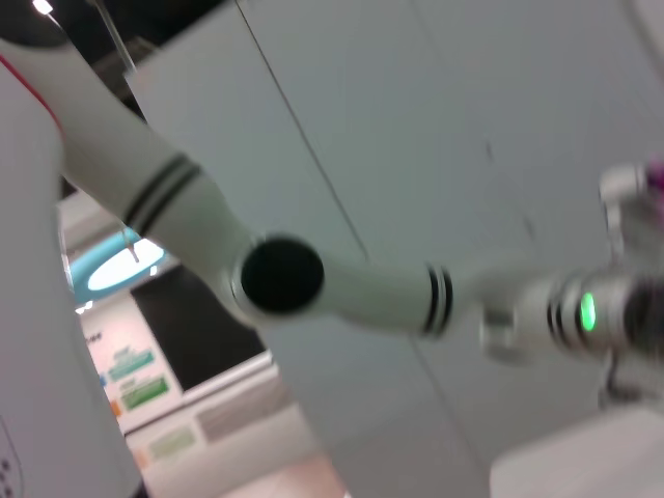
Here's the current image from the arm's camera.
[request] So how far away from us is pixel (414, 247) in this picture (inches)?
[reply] 56.8 inches
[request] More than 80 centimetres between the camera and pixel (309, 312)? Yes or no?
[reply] no
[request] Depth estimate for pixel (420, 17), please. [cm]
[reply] 140.9 centimetres
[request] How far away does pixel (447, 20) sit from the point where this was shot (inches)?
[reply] 54.8 inches
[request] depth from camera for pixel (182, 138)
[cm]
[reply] 158.3 centimetres
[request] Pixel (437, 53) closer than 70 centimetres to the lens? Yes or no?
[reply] no
